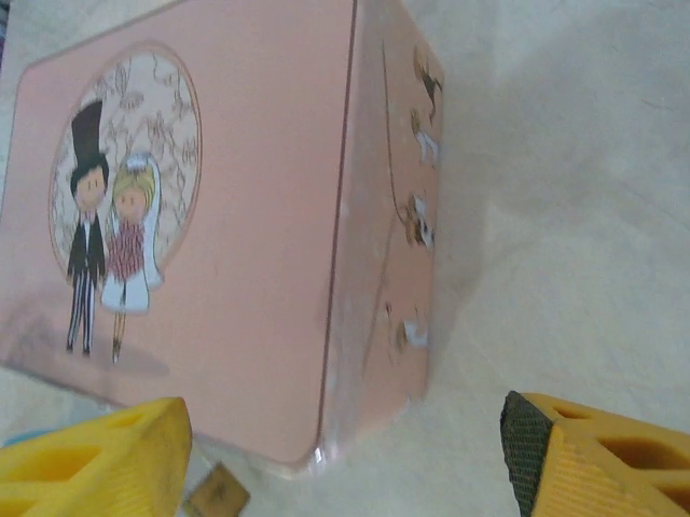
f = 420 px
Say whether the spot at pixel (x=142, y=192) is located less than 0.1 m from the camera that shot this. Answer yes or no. no
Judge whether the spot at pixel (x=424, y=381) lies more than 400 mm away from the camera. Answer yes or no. no
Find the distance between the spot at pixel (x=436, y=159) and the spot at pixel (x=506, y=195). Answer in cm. Somewhere around 3.6 cm.
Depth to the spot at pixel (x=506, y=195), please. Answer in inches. Roughly 7.3 in from the viewpoint.
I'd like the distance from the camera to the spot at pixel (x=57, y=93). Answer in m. I'd say 0.231 m.
